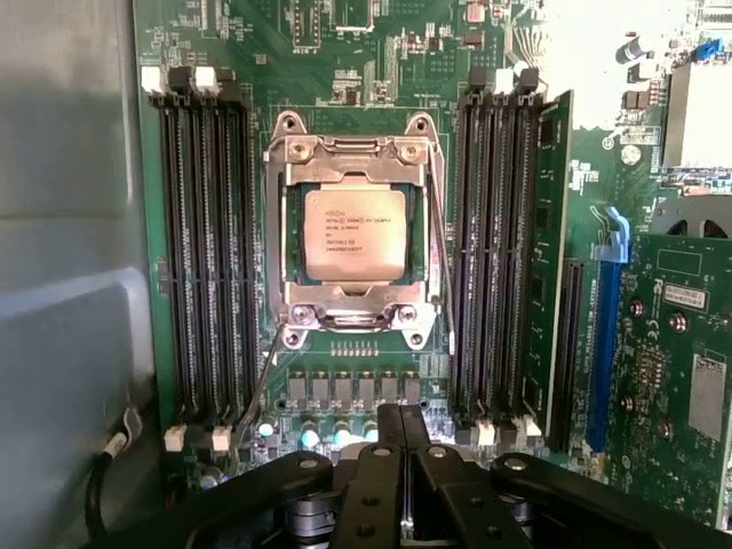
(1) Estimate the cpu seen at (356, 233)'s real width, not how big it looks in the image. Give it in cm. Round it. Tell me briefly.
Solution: Just about 4 cm.
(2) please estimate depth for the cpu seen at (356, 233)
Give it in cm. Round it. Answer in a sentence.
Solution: The cpu seen at (356, 233) sits about 19 cm away.
